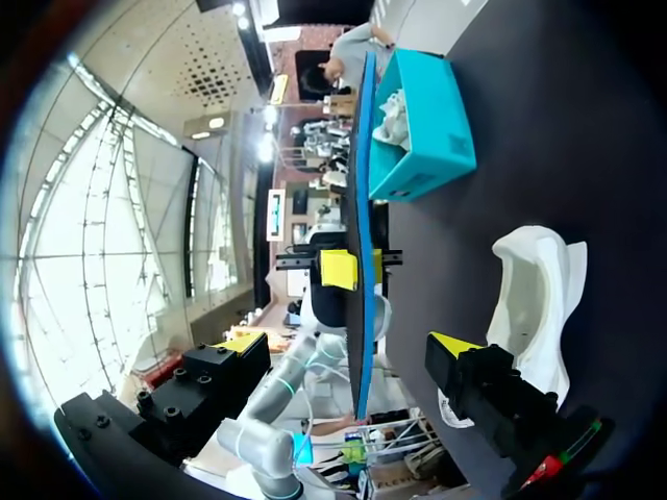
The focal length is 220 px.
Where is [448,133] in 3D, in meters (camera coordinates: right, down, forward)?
(0.184, -0.224, 0.326)

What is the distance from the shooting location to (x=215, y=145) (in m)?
5.032

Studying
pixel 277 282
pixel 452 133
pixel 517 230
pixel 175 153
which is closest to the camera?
pixel 517 230

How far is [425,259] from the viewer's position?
23.09 inches

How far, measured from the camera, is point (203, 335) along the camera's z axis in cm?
497.3

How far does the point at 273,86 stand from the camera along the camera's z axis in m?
4.609

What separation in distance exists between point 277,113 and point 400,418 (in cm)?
746.1

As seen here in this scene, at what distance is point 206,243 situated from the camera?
5530mm

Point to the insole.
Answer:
(362, 241)

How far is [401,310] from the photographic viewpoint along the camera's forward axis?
771mm

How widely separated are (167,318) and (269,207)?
4.646 metres

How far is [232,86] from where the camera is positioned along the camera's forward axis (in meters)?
4.309

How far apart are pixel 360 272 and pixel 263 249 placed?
7497mm

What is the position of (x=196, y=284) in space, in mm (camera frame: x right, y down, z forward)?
(-4344, 818, 5170)

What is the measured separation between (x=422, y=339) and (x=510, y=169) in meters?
0.501

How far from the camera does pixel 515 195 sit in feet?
0.829

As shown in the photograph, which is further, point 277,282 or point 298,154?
point 277,282

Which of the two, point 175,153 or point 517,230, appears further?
point 175,153
